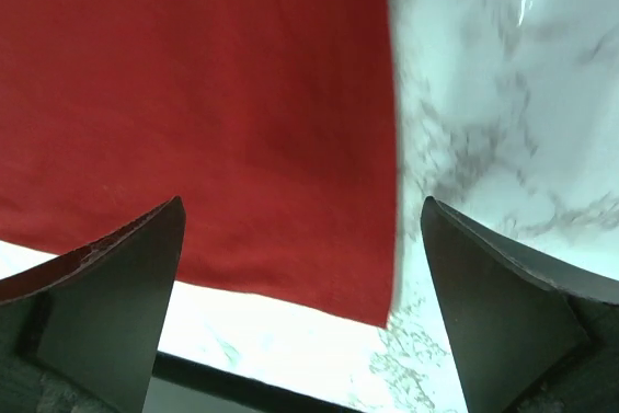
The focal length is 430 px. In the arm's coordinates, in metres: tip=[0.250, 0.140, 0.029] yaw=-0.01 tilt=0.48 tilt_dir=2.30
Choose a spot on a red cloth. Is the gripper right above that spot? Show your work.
Red cloth: at (167, 41)
Going straight down, the gripper lands at: (317, 182)
Error right in the picture ≈ -0.056 m
Error up in the picture ≈ 0.049 m
Picture right, in the arm's axes = (cos(yaw), sin(yaw)) = (cos(-0.01), sin(-0.01)) = (1.000, -0.010)
Picture up, in the arm's axes = (-sin(yaw), cos(yaw)) = (0.010, 1.000)
Move = error right × picture right + error up × picture up = -0.056 × (1.000, -0.010) + 0.049 × (0.010, 1.000) = (-0.056, 0.050) m
Target = tip + move = (0.250, 0.140) + (-0.056, 0.050) = (0.194, 0.190) m
Length of the move = √((-0.056)² + 0.050²) = 0.075 m
Lined up (within 0.02 m)? 0.075 ≥ 0.02, so no
